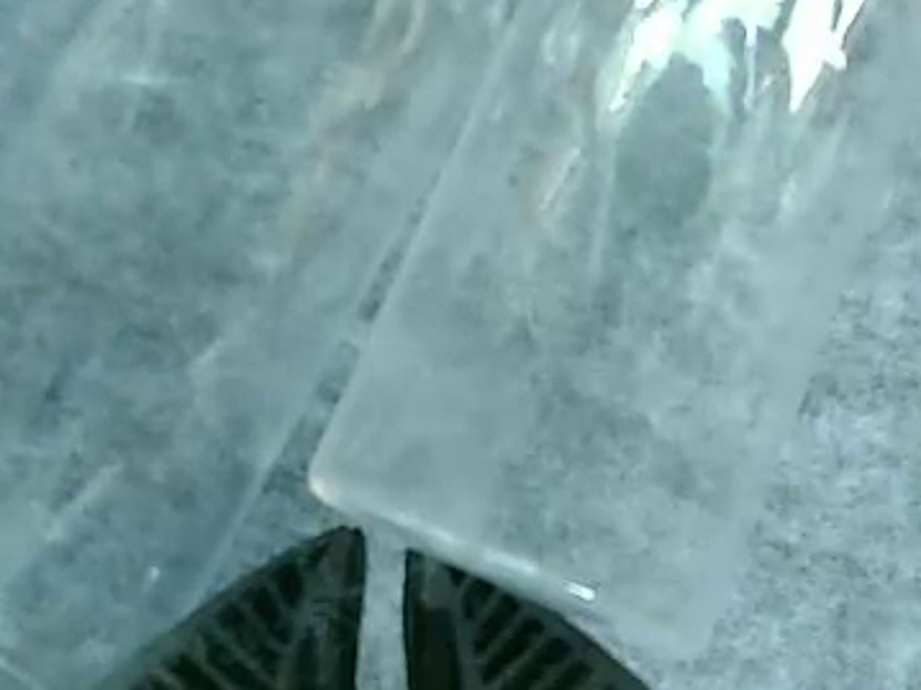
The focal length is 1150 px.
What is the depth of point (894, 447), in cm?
14.3
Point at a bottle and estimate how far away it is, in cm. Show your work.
Pixel: (570, 403)
Edge pixels: (494, 64), (868, 226)
Size in the image = sqrt((868 - 494)**2 + (226 - 64)**2) = 408 px
True size ~ 5.1 cm
Distance = focal length * true size / size in the image = 1150 * 5.1 / 408 = 14.4 cm
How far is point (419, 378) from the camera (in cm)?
13.2
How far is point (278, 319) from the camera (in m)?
0.13
